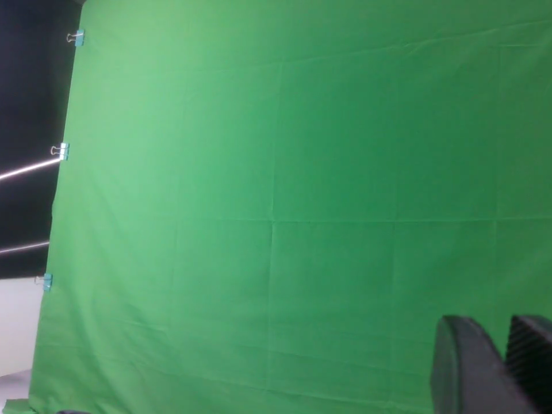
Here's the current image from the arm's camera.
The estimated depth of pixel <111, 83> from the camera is 1.07 metres.
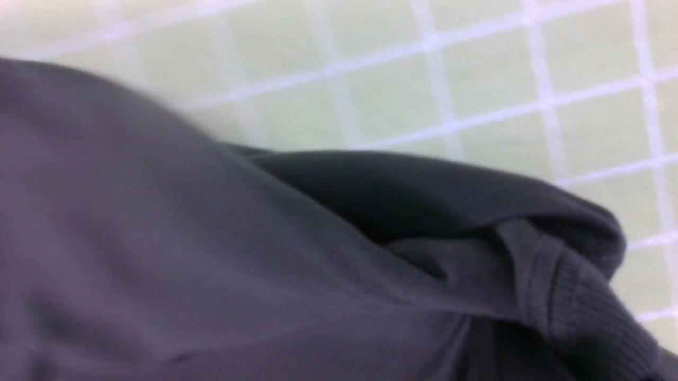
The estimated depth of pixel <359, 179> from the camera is 0.20 metres.
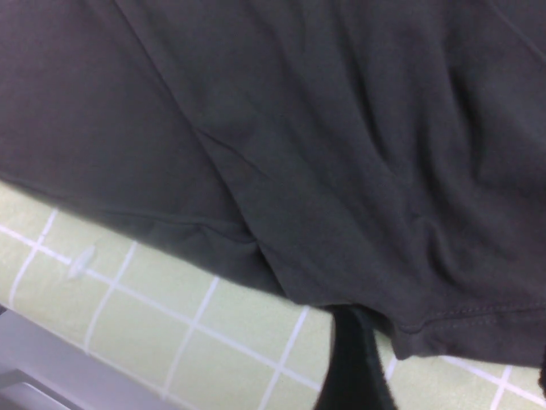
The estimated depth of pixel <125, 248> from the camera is 0.27 metres.
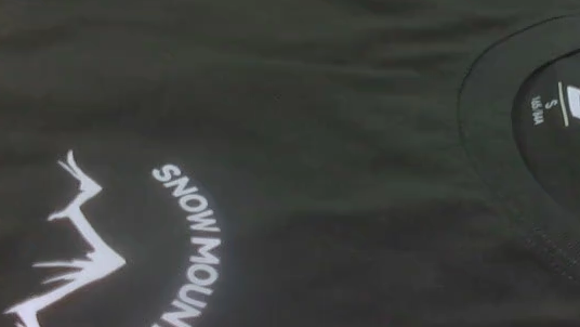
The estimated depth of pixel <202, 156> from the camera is 0.34 metres.
